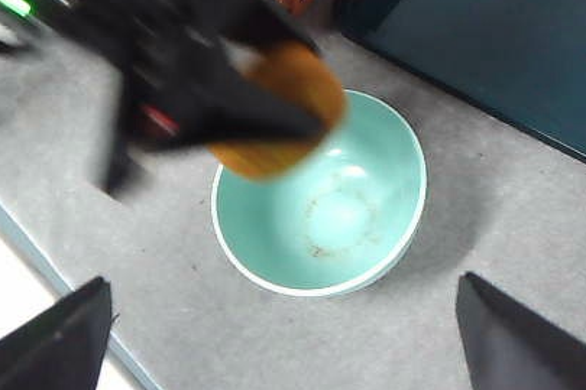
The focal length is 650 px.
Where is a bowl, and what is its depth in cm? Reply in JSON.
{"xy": [321, 228], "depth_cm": 39.7}
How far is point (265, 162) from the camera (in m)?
0.261
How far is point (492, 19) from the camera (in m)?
0.419
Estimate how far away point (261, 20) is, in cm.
26.3
